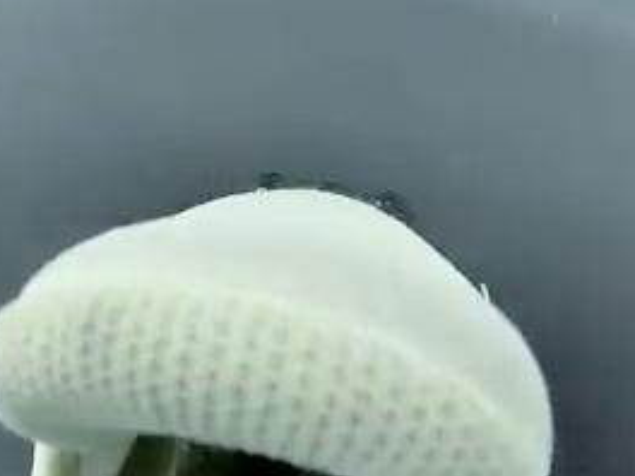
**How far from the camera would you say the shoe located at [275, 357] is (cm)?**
4.5 cm

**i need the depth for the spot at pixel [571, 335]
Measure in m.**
0.139 m

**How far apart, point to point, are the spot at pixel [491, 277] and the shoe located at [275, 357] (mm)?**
113 mm

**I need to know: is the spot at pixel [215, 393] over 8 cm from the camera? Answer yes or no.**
no

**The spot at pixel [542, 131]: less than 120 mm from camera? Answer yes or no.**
no

